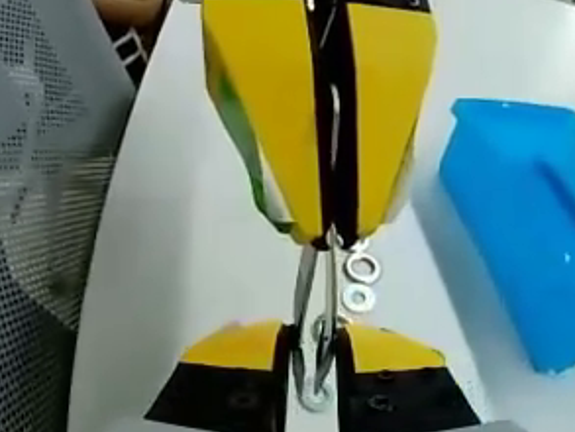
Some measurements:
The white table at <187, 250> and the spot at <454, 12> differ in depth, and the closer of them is the white table at <187, 250>.
